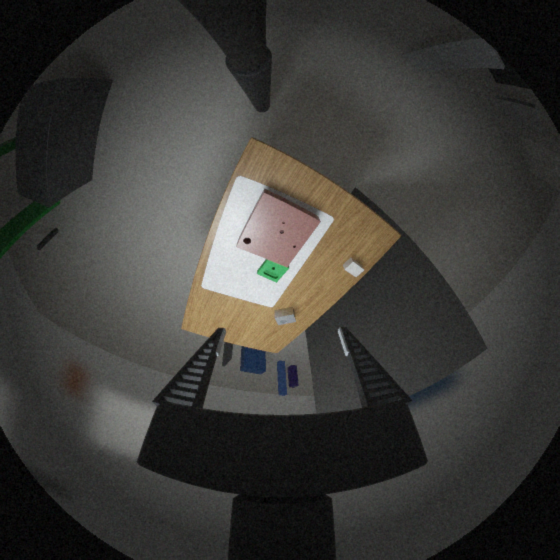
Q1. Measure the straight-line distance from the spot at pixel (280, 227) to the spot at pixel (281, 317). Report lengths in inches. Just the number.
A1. 14

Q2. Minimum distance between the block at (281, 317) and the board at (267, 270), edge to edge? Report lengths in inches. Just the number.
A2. 6

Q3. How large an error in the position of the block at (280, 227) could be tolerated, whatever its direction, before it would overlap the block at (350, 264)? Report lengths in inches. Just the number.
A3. 7

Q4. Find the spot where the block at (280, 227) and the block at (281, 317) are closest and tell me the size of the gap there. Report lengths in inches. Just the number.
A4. 9

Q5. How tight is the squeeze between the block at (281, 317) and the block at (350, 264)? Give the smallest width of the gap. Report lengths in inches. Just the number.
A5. 10

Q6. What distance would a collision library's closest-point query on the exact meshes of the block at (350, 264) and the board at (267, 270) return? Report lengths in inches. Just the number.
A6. 7

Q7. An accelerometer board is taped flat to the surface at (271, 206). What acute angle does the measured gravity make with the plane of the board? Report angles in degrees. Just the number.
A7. 90

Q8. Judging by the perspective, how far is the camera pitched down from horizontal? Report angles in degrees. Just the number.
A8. 47

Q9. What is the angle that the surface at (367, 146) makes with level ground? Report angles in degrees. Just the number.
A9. 0

